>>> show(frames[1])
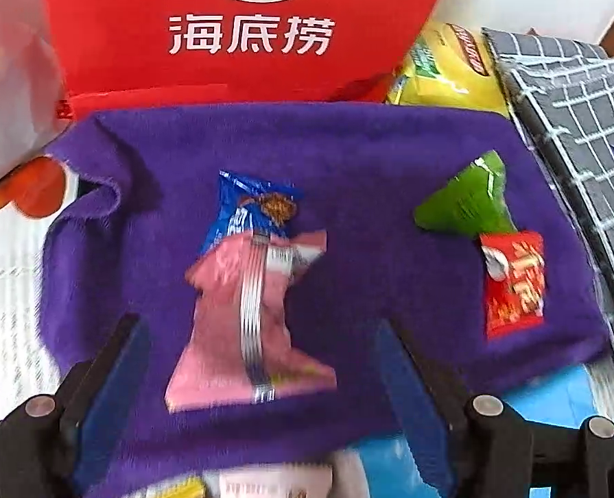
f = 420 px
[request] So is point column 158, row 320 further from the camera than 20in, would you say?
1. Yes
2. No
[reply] 2.
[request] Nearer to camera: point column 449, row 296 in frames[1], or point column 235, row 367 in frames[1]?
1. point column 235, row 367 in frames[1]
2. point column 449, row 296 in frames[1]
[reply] 1.
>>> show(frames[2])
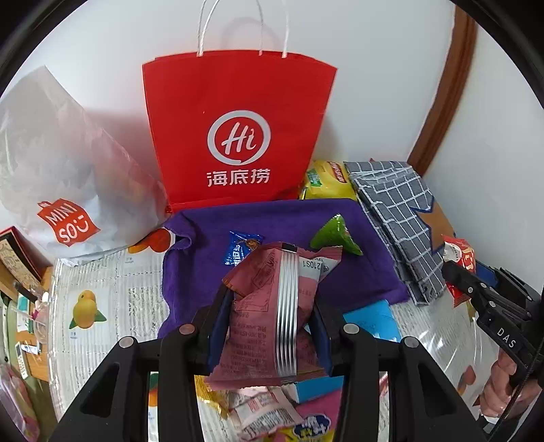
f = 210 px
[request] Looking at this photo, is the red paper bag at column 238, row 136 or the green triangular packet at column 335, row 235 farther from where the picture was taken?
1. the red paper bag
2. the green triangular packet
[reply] 2.
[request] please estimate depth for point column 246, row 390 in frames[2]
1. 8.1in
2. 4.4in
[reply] 1.
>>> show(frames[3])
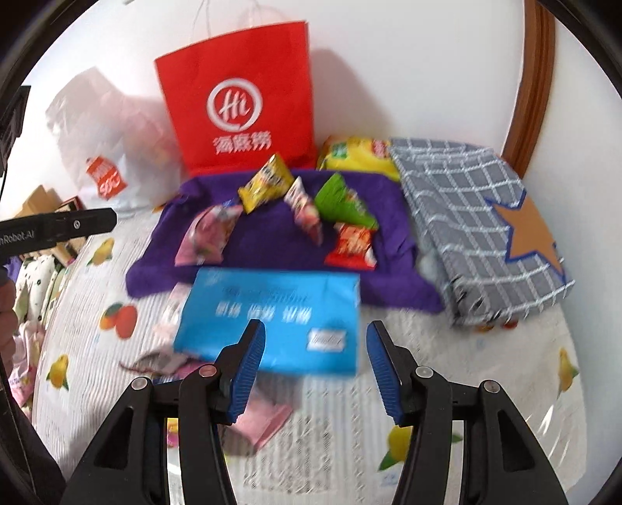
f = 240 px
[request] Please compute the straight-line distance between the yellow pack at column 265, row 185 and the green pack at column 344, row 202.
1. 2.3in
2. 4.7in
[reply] 2.
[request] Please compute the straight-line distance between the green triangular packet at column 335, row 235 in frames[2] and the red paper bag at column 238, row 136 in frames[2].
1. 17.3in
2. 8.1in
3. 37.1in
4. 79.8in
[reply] 2.
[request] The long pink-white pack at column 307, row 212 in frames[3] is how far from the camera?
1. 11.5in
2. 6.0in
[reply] 1.
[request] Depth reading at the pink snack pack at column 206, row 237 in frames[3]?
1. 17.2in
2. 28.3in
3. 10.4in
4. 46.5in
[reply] 3.
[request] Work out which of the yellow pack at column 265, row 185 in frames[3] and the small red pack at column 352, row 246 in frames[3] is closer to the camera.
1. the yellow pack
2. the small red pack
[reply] 2.
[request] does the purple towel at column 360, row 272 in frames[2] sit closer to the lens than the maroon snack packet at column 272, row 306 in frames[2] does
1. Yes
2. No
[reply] 2.
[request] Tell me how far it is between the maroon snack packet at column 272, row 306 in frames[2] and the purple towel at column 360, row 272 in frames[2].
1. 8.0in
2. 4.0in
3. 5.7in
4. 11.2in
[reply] 4.
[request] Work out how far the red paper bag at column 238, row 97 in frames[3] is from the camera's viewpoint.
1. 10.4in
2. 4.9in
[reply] 1.
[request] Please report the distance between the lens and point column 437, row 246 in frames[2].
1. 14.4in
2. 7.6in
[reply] 1.
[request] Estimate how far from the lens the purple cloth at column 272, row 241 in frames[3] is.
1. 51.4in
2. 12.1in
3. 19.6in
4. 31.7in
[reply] 2.
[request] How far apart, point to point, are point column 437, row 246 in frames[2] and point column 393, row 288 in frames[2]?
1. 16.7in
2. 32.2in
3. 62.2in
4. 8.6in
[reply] 4.
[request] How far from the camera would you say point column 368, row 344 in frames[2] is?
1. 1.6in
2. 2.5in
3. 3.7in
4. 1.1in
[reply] 2.
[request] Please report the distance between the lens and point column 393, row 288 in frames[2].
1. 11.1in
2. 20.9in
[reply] 1.
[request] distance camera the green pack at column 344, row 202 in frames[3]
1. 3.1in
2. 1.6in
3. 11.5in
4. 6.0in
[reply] 3.
